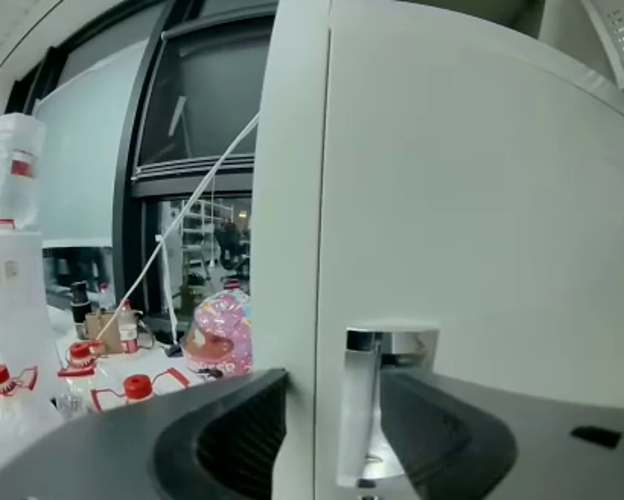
Q1. What is the direct line distance between point <452, 419> and point <148, 119>? Measure in m.
A1. about 1.352 metres

Q2. What is the direct line distance between point <318, 282> and point <213, 298>? Measure in m.
A2. about 0.681 metres

Q3. What is the direct line distance between point <436, 253> and point <344, 334>? Measure in m.
A3. about 0.053 metres

Q4. How far off is point <344, 334> from whoever took this picture? Measure in m.
A4. about 0.095 metres

Q5. Of point <452, 419> and point <213, 298>, which one is farther from the camera?
A5. point <213, 298>

Q6. i need the depth for point <353, 165>
Measure in m.
A6. about 0.091 metres

